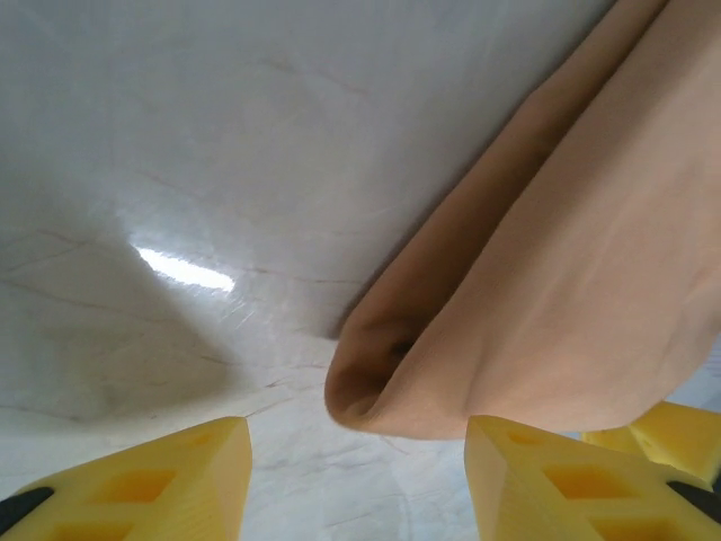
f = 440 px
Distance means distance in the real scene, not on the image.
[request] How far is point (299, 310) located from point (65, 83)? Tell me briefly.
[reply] 5.5 centimetres or so.
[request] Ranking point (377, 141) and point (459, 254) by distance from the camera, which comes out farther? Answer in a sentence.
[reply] It's point (459, 254).
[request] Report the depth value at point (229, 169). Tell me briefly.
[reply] Maybe 6.5 centimetres.
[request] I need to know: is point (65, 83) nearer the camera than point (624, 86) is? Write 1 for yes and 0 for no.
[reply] 1
